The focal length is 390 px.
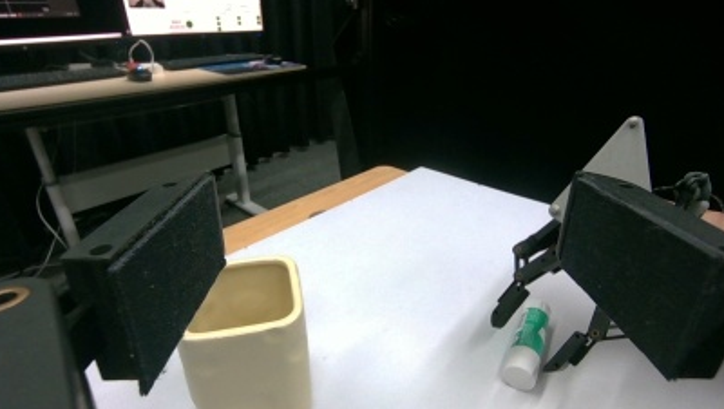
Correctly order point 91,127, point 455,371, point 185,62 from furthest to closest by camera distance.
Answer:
point 91,127 → point 185,62 → point 455,371

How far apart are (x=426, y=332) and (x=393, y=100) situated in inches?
53.49

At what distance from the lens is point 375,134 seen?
161.1 cm

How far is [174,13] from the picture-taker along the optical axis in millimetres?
1532

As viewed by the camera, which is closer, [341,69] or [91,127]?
[341,69]

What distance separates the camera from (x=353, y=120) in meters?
1.626

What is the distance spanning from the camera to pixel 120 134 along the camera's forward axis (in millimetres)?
1848

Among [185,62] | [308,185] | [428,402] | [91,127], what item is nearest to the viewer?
[428,402]

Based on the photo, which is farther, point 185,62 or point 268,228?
point 185,62

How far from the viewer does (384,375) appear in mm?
337

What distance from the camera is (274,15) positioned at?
2.328m

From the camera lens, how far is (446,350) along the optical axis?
36.1 centimetres

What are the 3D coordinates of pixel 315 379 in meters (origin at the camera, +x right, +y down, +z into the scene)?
(-0.040, 0.150, 0.335)

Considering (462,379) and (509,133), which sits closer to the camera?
(462,379)

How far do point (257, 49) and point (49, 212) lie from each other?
1.351 meters

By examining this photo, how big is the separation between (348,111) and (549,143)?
0.772 m

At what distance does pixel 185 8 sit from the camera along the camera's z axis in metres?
1.556

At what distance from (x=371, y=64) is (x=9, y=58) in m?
1.292

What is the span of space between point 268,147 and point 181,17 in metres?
1.067

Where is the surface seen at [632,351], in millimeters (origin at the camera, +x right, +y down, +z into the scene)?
(246, 134, 352)

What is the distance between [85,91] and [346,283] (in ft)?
3.443

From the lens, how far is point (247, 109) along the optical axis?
2355 millimetres

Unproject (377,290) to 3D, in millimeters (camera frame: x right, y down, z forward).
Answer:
(17, 96, 440)
